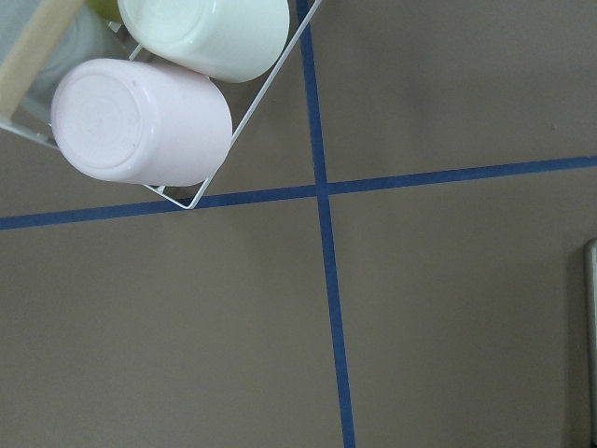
<question>If I'm looking through this camera, how far away is pixel 61,99 (inches)? Tell me briefly.</question>
<answer>Pixel 61,99 has a depth from the camera of 8.1 inches.</answer>
<question>Measure pixel 246,268 to pixel 45,343, straight line. (Unit: inches) Tell me briefly.</question>
<answer>Pixel 246,268 and pixel 45,343 sit about 7.0 inches from each other.</answer>
<question>distance from camera to pixel 480,256 (inches)? Tell me briefly.</question>
<answer>In this image, the depth of pixel 480,256 is roughly 14.6 inches.</answer>
<question>does pixel 45,343 sit further than 30 inches away from the lens
Yes or no?</question>
<answer>No</answer>
